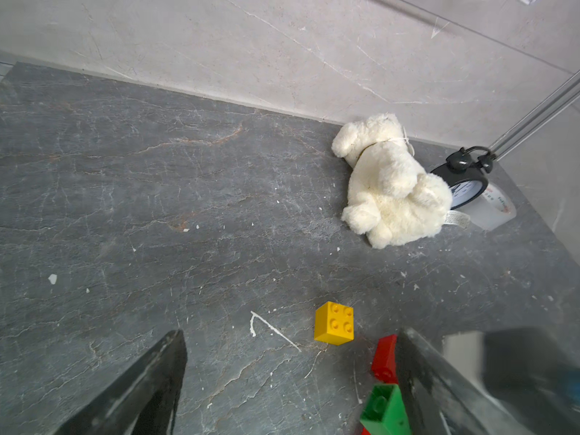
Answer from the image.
how far point column 233, row 65 from point column 151, row 159
Answer in centimeters. Return JSON.
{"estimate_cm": 23.8}

How far are point column 493, row 310 and point column 430, row 185 from each other (centimeters)? Return JSON.
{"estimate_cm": 24.8}

Let me know the depth of point column 151, row 159. Answer in centimeters. Return JSON.
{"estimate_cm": 35.3}

Please determine whether point column 493, row 310 is closer to the camera than point column 21, row 228. Return JSON.
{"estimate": false}

Compared with point column 159, row 226, is point column 42, row 357 farther from the camera? Return JSON.
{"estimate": false}

Need the farther of point column 430, row 185 and point column 233, row 65 from the camera. Return JSON.
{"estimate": "point column 233, row 65"}

